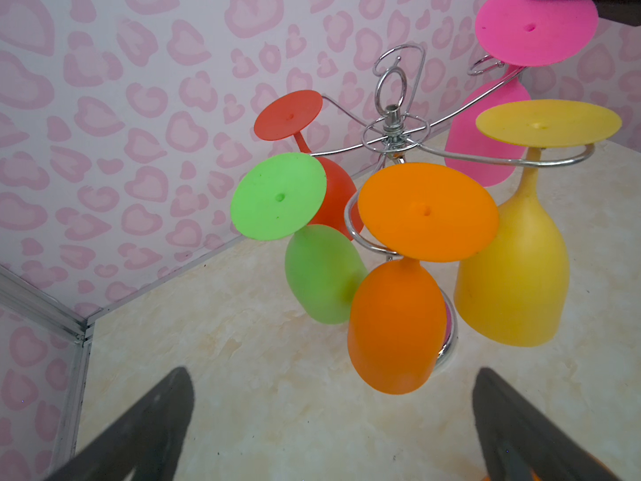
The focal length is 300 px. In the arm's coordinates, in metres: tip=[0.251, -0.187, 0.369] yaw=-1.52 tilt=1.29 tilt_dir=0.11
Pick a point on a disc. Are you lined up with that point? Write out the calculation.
Disc: at (279, 194)
Where the gripper would land if lowered straight down: below the picture
Offset right in the picture: about -0.042 m
Offset up in the picture: about 0.139 m
Picture right, in the arm's axes = (cos(yaw), sin(yaw)) = (cos(-1.52), sin(-1.52)) = (0.051, -0.999)
Picture up, in the arm's axes = (-sin(yaw), cos(yaw)) = (0.999, 0.051)
Move = offset right * picture right + offset up * picture up = -0.042 * (0.051, -0.999) + 0.139 * (0.999, 0.051) = (0.137, 0.049) m
New position = tip + move = (0.251, -0.187) + (0.137, 0.049) = (0.388, -0.138) m
Distance to move = sqrt(0.137^2 + 0.049^2) = 0.145 m
Lined up (within 0.02 m)? 0.145 >= 0.02, so no
